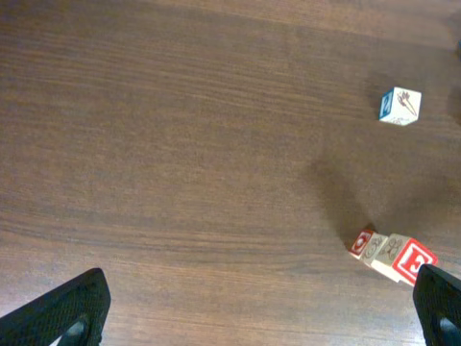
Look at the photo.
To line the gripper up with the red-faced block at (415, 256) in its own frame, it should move 12.4 centimeters to the right and 9.8 centimeters down.
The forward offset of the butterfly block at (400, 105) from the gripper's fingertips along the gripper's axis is 25.3 centimeters.
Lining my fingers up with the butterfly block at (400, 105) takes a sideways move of 14.4 centimeters to the right.
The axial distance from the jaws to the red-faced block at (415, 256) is 12.6 centimeters.
